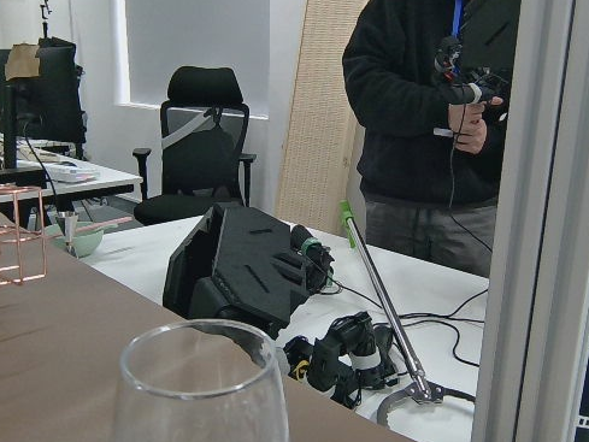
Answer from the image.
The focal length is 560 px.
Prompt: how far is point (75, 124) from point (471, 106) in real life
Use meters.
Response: 1.39 meters

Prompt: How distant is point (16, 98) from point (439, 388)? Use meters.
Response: 1.87 meters

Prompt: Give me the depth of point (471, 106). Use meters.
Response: 1.11 meters

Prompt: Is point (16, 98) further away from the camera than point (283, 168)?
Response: No

